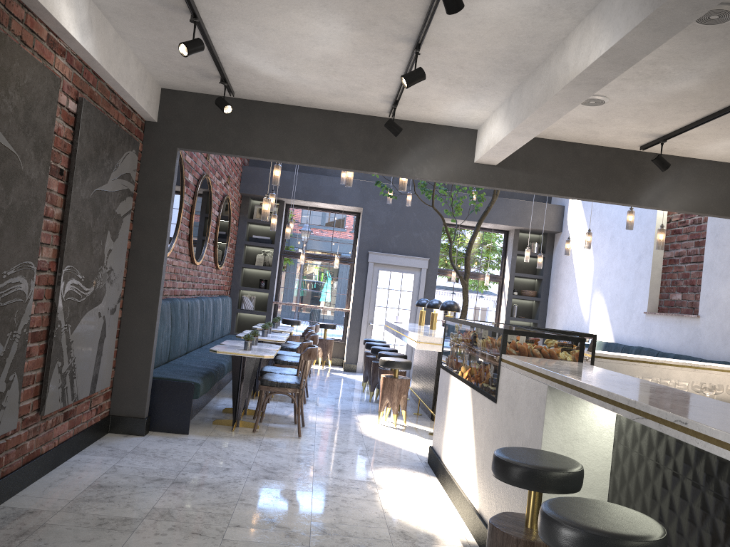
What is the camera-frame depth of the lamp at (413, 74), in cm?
392.8
